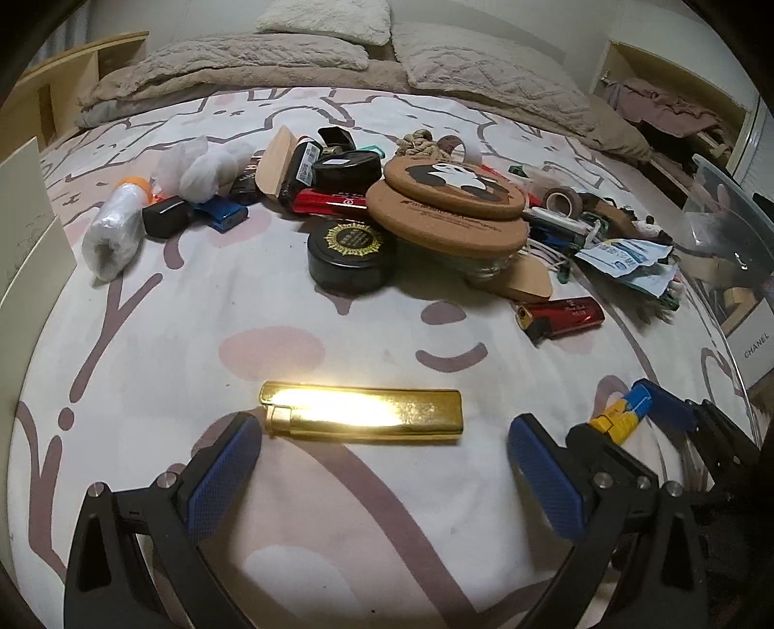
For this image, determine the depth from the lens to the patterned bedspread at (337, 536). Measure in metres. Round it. roughly 0.08 m
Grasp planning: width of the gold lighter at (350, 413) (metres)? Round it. roughly 0.02 m
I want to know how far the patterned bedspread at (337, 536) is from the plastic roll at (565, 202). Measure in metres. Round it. roughly 0.33 m
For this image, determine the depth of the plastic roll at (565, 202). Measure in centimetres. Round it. roughly 24 cm
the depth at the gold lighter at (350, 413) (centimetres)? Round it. roughly 11 cm
